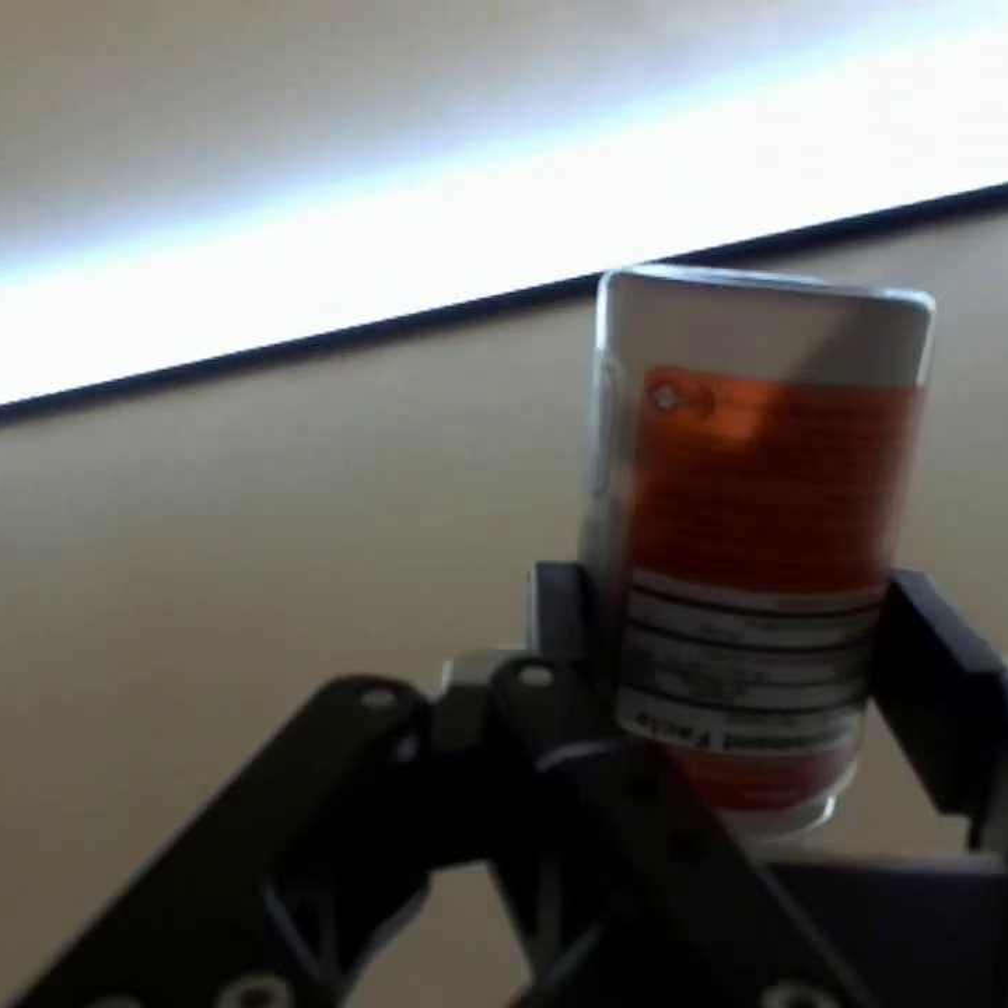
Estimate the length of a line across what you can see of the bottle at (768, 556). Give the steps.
Physical span ≈ 4.3 cm
Endpoints: (585, 535), (889, 570)
Apparent span = √((889 − 585)² + (570 − 535)²) = 306 px
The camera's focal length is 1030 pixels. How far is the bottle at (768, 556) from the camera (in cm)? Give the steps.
Depth = focal length × physical span / apparent span = 1030 × 4.3 / 306 = 14.5 cm
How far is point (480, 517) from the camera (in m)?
0.552
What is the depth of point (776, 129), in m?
0.507
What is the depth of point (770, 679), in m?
0.138
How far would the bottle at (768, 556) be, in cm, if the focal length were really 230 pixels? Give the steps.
Depth = focal length × physical span / apparent span = 230 × 4.3 / 306 = 3.2 cm
